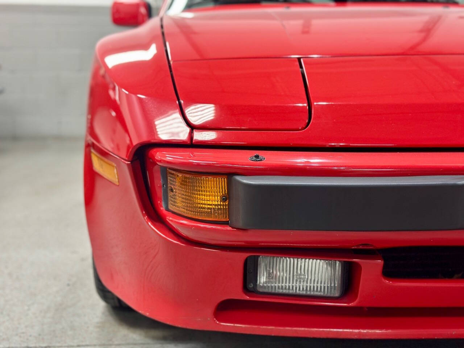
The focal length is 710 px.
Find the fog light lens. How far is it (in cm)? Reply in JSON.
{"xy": [300, 276], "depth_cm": 132.0}
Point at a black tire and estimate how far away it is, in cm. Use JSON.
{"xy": [107, 293], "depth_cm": 164.9}
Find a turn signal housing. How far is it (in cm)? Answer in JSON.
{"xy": [198, 195], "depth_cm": 126.4}
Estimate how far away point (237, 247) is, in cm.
128.5
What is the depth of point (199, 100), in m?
1.293
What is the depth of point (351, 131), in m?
1.256
